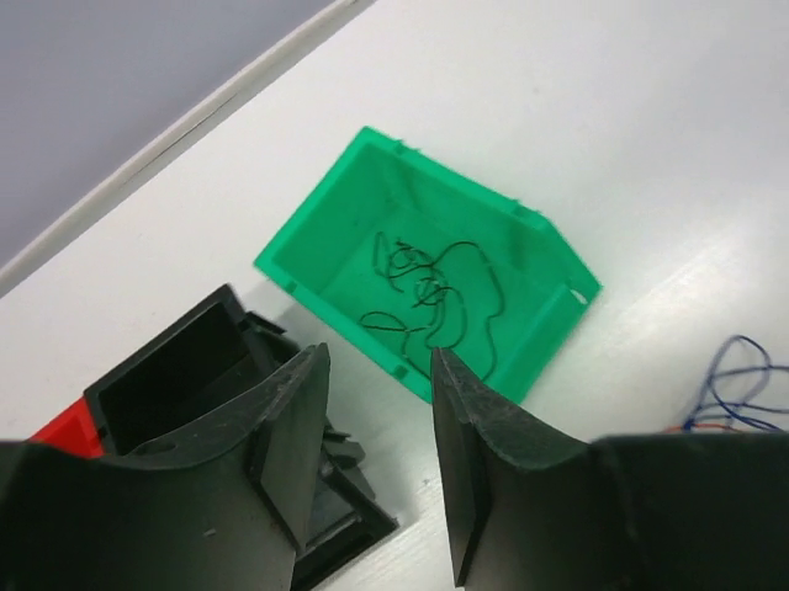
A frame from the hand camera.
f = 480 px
Operator: Tell me if the green plastic bin would slide into a 200 mm opening without touching the sides. Write 1 for yes and 0 for no.
Robot: 1
Operator: Figure out the length of the green plastic bin. Measure in millimeters.
Robot: About 184 mm.
Operator: Give me the range from the camera to the green plastic bin. Measure in millimeters.
Robot: Approximately 364 mm.
